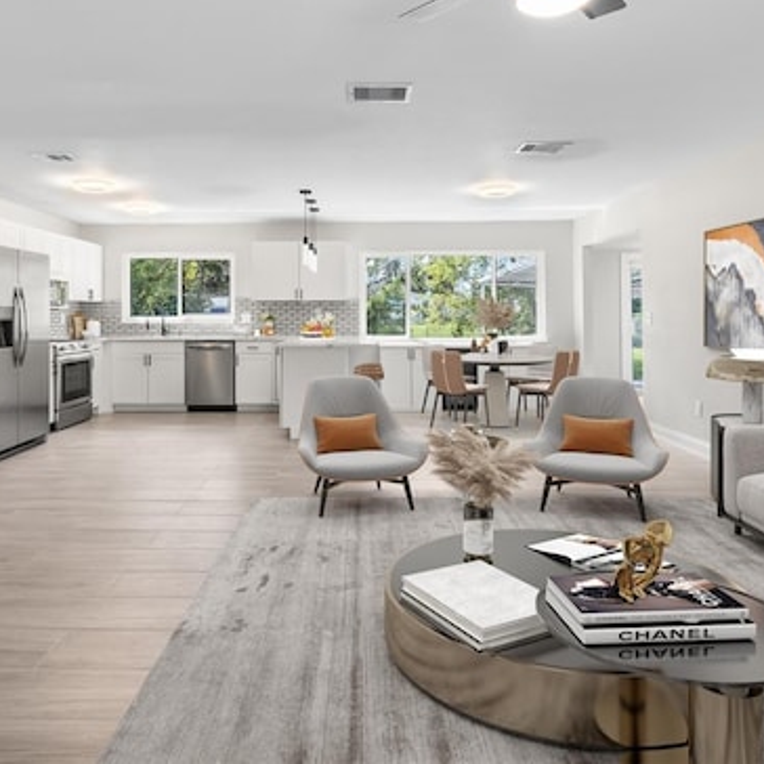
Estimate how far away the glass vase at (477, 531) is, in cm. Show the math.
Opposite edges: (472, 501), (472, 560)
True size ≈ 21.6 cm
Size in the image = 560 - 501 = 59 px
Focal length ≈ 720 px
Distance from the camera = focal length × true size / size in the image = 720 × 21.6 / 59 = 263.6 cm
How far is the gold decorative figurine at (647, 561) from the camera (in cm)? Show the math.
Opposite edges: (653, 520), (630, 603)
True size ≈ 23.7 cm
Size in the image = √((653 - 630)² + (603 - 520)²) = 86 px
Distance from the camera = focal length × true size / size in the image = 720 × 23.7 / 86 = 198.4 cm
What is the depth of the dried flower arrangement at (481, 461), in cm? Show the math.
Opposite edges: (431, 462), (532, 463)
True size ≈ 35.9 cm
Size in the image = √((532 - 431)² + (463 - 462)²) = 101 px
Distance from the camera = focal length × true size / size in the image = 720 × 35.9 / 101 = 255.9 cm
